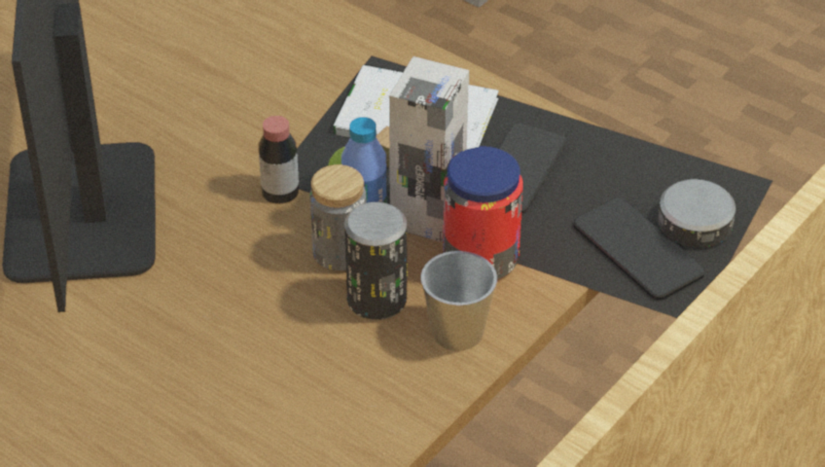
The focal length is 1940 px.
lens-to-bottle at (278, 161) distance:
2.2 m.
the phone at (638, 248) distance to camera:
2.2 m.
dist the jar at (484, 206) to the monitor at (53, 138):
0.5 m.
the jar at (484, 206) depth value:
2.1 m.
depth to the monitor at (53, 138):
2.0 m.
